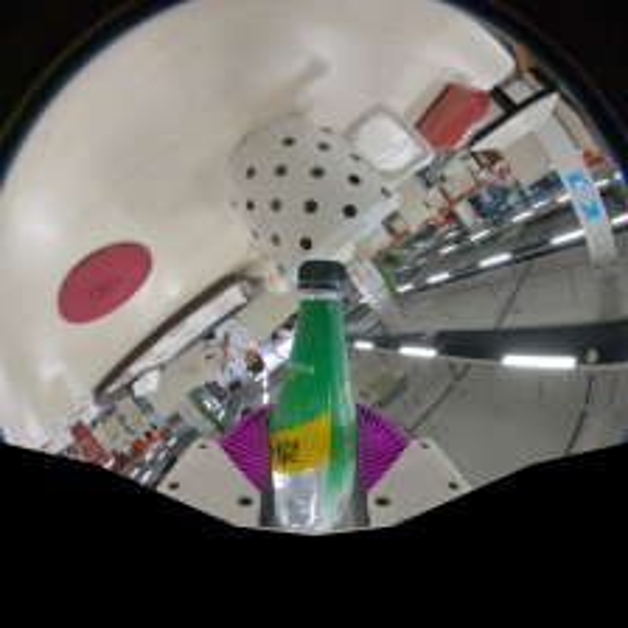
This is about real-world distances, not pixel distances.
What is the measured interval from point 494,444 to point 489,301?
3214 millimetres

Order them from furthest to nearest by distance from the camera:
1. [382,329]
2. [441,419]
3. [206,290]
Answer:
[382,329] > [441,419] > [206,290]

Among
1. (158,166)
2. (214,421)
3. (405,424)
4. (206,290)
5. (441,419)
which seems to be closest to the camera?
(158,166)

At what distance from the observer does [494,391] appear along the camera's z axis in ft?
9.036

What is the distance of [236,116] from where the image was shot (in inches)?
3.36

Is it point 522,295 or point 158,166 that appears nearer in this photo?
point 158,166

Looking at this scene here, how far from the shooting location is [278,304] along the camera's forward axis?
761 millimetres

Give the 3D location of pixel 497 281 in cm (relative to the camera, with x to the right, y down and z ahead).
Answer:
(430.8, -73.1, 456.3)

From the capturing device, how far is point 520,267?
3888 millimetres

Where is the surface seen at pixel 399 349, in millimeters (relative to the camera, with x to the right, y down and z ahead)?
(1634, 709, 4550)

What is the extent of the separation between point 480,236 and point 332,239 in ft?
23.788

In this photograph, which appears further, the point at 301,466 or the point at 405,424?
the point at 405,424

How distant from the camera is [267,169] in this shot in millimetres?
106

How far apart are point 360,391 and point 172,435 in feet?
19.225

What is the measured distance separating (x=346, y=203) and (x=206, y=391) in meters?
7.921

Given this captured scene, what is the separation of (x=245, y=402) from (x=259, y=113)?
785.1 cm

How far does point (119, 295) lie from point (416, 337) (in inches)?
200.83

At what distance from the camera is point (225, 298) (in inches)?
16.96

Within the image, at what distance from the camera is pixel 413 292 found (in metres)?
7.128

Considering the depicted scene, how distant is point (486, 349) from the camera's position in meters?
2.831

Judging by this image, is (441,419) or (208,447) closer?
(208,447)

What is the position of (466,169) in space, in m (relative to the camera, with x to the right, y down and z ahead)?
(1.843, -1.743, 2.149)

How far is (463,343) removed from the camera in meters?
3.361
